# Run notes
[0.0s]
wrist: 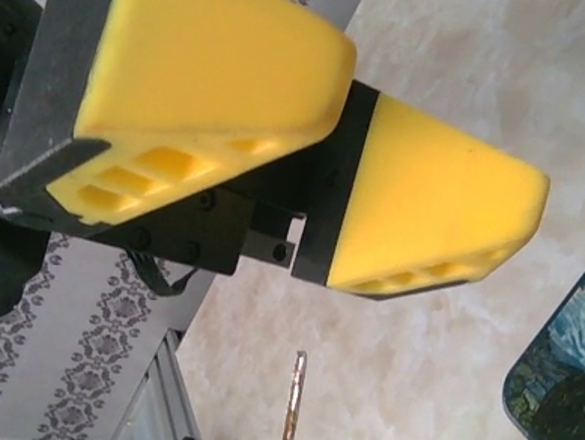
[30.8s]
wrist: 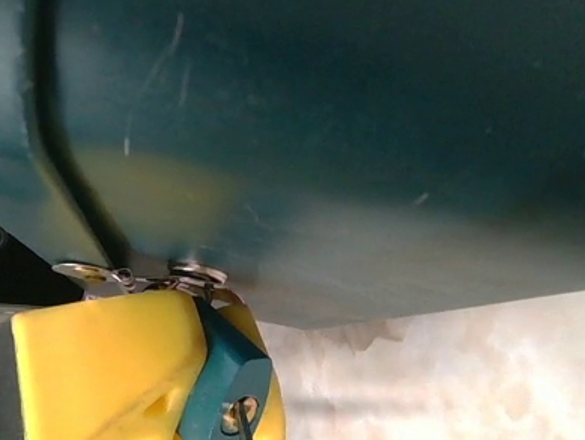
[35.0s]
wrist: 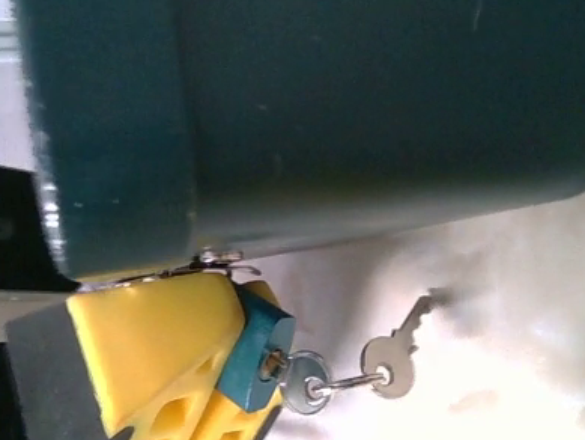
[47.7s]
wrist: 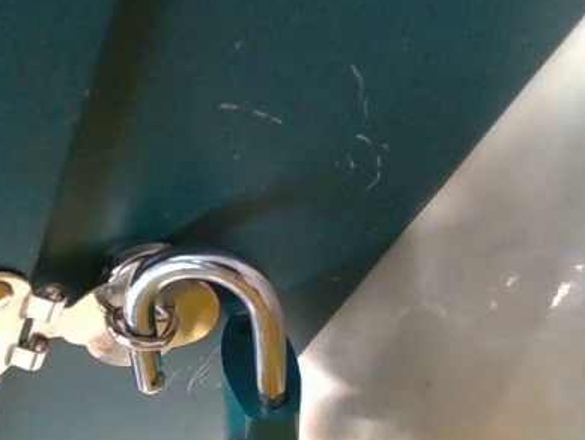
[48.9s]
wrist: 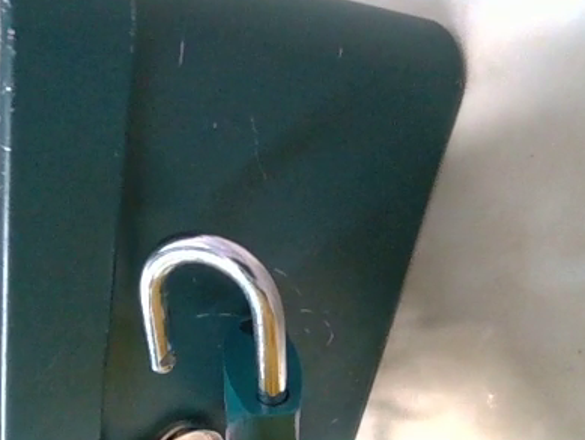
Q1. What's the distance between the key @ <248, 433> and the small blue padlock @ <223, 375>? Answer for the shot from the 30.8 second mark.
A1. About 1.4 cm.

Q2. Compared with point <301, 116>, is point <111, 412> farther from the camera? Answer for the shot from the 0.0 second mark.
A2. yep

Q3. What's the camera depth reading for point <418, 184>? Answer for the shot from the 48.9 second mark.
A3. About 10.8 cm from the camera.

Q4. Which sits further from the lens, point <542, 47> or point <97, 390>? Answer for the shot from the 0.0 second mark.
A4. point <97, 390>

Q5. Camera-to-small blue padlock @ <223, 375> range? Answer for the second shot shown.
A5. 10.3 cm or so.

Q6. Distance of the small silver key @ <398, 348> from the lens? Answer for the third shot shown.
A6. It's about 12.7 cm away.

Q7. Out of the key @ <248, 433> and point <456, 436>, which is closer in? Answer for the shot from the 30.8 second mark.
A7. The key @ <248, 433>, I think.

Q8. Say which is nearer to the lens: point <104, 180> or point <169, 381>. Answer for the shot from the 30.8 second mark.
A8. Point <104, 180> is the nearer one.

